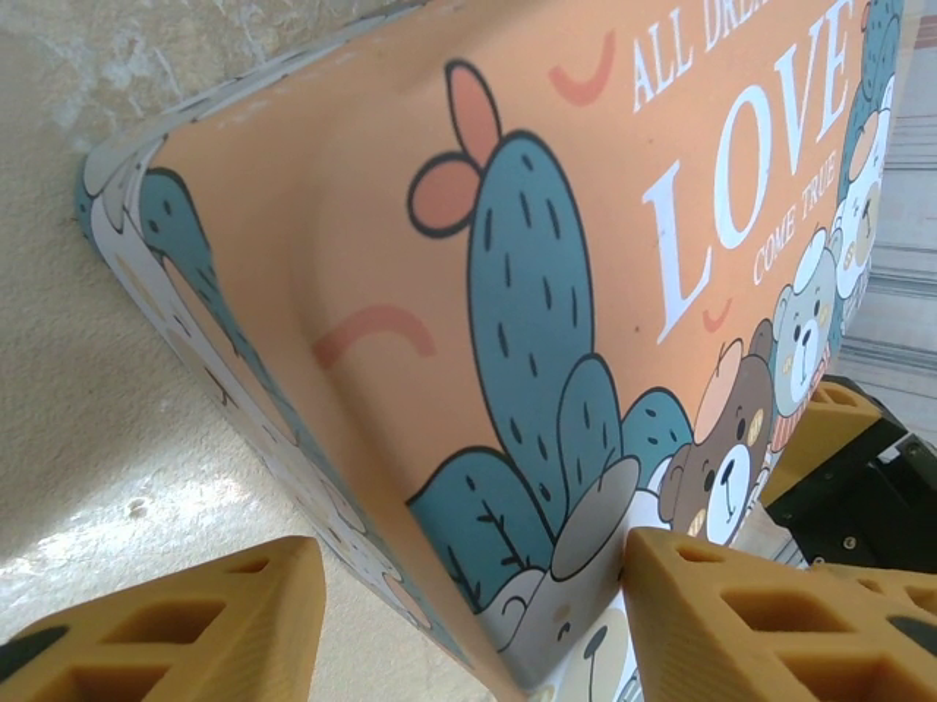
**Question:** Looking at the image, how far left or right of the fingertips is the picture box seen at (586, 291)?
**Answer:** 13 mm right

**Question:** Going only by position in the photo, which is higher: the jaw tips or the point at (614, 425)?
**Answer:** the point at (614, 425)

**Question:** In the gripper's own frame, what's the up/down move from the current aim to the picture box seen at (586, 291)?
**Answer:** 47 mm up

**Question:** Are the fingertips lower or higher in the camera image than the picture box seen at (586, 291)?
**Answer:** lower

